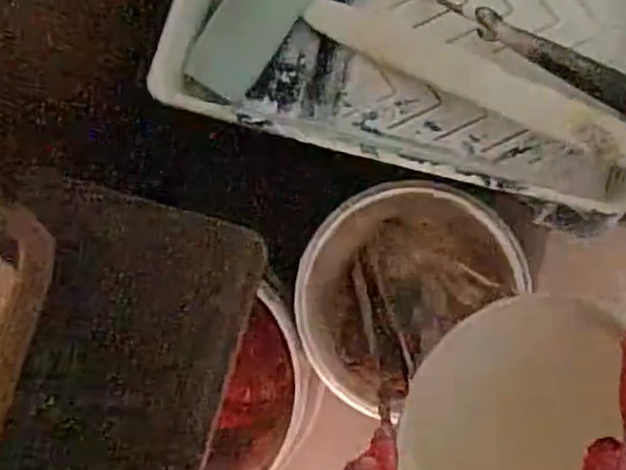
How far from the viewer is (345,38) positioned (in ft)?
1.76

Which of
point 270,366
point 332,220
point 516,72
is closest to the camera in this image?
point 516,72

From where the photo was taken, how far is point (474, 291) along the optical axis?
70.7 centimetres

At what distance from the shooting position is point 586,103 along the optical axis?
0.46m

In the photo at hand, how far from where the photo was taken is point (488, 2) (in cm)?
52.4

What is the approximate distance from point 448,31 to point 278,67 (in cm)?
14.1

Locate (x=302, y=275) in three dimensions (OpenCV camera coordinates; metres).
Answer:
(-0.007, 0.030, 0.580)

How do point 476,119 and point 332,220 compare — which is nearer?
point 476,119

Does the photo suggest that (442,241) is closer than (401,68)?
No

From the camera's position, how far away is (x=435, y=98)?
1.712ft

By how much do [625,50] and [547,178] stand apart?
0.11 metres

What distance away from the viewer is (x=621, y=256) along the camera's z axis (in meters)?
1.12

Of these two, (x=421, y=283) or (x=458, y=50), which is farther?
(x=421, y=283)

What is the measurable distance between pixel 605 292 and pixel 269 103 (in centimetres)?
79.2

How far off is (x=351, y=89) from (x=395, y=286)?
0.24 m

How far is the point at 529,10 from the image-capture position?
0.52 metres

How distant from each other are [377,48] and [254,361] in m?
0.30

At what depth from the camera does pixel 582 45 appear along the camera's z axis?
19.90 inches

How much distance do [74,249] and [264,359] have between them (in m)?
0.30

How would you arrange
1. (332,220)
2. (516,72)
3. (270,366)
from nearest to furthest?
(516,72)
(332,220)
(270,366)

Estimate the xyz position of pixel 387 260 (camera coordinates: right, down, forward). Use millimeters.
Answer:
(74, 23, 702)

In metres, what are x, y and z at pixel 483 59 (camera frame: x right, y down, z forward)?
(0.125, -0.129, 0.504)

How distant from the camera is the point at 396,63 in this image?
0.53 m
